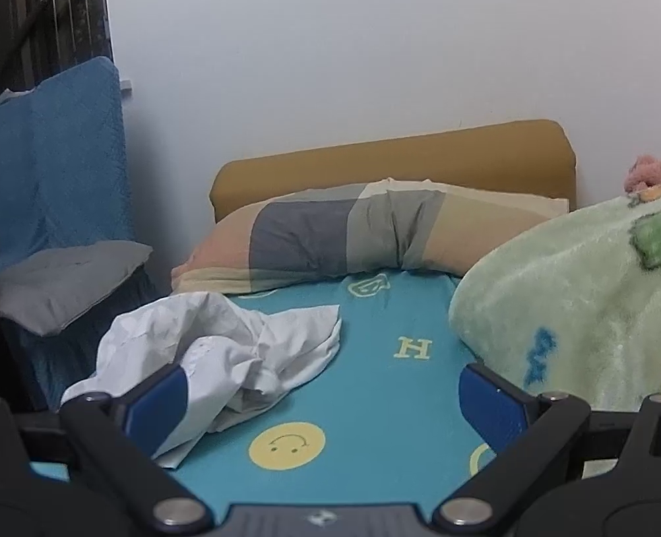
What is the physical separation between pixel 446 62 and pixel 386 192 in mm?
452

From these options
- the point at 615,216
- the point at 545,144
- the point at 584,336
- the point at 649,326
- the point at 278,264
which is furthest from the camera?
the point at 545,144

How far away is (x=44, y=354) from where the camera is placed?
86.5cm

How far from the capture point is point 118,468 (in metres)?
0.07

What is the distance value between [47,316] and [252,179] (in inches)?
21.47

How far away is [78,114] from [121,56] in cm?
24.5

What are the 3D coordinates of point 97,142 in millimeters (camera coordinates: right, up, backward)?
(-576, 310, -1092)

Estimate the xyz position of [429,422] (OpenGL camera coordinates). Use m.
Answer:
(0.092, -0.143, -0.433)

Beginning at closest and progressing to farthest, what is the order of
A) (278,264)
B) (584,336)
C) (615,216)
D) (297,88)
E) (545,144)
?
(584,336) → (615,216) → (278,264) → (545,144) → (297,88)

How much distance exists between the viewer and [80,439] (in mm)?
75

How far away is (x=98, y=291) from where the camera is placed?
949 mm

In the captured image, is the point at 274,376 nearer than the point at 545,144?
Yes

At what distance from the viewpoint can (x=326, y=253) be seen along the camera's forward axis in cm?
77.8

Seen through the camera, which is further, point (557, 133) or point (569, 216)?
point (557, 133)

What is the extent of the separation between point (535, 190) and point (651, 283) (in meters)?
0.72

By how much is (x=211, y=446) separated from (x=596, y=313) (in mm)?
357

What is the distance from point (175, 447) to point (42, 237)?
1150mm

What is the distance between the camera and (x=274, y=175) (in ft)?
3.60

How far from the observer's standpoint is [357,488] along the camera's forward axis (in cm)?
36.1

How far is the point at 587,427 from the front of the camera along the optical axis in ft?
0.28

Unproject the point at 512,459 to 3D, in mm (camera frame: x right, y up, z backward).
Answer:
(29, -31, -71)

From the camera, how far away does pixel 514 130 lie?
3.331 feet

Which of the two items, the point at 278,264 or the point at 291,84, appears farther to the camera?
the point at 291,84
